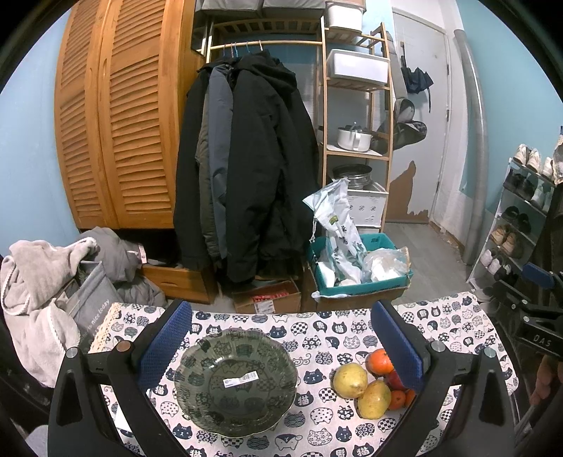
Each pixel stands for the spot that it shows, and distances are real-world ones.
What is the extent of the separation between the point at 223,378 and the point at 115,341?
0.311 m

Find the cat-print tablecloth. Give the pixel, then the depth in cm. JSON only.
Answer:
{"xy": [317, 334], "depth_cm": 45.1}

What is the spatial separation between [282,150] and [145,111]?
1.646ft

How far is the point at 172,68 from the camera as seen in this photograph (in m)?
0.466

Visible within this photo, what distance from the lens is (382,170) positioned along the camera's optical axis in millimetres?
1073

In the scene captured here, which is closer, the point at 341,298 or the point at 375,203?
the point at 341,298

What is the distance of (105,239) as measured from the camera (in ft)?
2.162

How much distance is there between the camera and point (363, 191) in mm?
812

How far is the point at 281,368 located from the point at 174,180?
0.660 metres

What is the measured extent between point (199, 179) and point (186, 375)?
20.83 inches

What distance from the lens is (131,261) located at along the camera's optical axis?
0.735 m

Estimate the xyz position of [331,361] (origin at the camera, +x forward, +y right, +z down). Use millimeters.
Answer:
(393, 108, 262)

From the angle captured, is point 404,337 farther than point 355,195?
No

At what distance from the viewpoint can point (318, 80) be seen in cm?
82.0

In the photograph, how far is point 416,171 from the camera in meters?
1.532

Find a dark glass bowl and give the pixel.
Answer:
[236, 381]

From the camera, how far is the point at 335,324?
1.583ft

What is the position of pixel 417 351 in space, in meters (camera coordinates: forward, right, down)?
(0.063, 0.054, 0.044)

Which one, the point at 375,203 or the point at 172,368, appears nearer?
the point at 172,368
